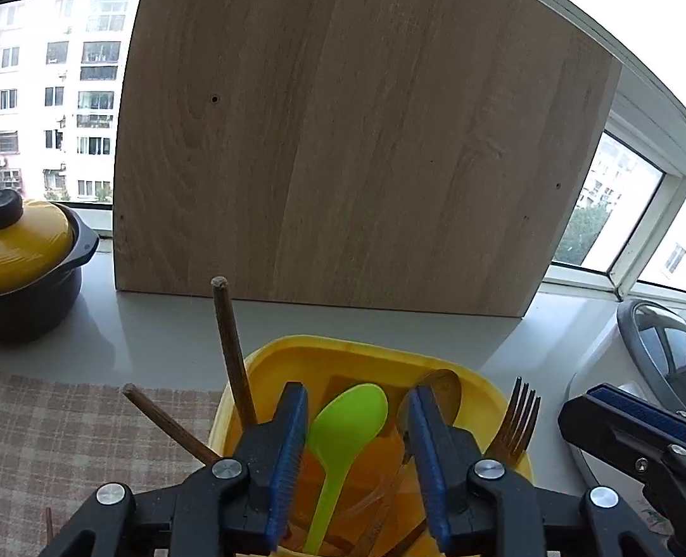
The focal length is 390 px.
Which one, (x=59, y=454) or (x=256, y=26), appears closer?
(x=59, y=454)

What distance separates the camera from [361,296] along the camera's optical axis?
0.454 meters

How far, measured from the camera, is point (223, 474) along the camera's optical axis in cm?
7.3

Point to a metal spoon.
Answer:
(439, 394)

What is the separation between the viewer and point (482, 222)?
44.2 centimetres

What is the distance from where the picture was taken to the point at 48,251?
0.270 m

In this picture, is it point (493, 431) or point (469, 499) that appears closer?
point (469, 499)

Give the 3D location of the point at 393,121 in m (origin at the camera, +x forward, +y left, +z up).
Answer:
(0.357, -0.048, 0.153)

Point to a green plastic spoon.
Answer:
[344, 435]

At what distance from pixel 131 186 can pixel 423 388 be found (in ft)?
1.088

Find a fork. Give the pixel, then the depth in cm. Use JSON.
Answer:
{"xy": [515, 416], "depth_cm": 17.0}

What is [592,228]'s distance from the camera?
678mm

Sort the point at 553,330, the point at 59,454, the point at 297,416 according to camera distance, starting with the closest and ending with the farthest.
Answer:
the point at 297,416, the point at 59,454, the point at 553,330

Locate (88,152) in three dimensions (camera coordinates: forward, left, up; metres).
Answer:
(0.404, 0.324, 0.164)

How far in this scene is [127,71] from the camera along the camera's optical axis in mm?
274

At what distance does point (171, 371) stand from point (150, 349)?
0.034m

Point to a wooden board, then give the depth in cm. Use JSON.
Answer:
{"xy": [354, 106], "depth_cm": 34.1}

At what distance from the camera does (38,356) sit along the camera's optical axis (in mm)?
273

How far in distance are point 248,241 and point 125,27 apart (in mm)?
299

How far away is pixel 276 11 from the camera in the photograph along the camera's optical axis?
0.278 meters

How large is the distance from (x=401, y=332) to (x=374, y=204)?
0.501 feet

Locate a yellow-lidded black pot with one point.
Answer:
(14,270)
